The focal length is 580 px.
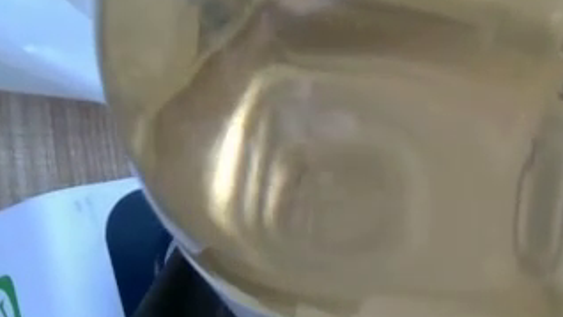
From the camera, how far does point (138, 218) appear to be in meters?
0.141

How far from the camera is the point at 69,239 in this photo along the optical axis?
0.134 meters

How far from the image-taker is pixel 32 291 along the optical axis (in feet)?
0.454

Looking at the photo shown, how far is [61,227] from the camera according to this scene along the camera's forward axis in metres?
0.135

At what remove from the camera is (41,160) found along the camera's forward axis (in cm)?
18.8

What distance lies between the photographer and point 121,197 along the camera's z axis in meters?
0.140

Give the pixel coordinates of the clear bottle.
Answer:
(516, 108)

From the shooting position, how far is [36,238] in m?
0.137

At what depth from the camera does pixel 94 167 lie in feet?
0.653
